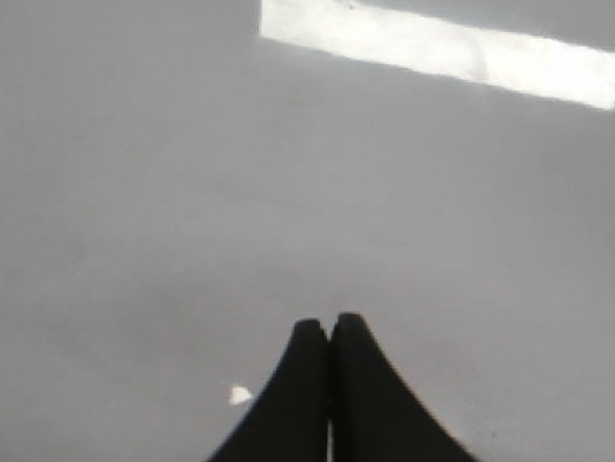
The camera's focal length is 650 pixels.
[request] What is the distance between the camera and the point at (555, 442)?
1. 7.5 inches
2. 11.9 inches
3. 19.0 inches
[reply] 1
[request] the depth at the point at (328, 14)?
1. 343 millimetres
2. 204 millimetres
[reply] 2
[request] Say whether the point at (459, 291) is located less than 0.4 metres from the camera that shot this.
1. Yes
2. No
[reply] 1
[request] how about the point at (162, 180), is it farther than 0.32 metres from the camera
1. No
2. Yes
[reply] 1
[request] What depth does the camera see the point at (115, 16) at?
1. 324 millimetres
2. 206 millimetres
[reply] 2
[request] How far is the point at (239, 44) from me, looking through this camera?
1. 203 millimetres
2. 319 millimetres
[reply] 1
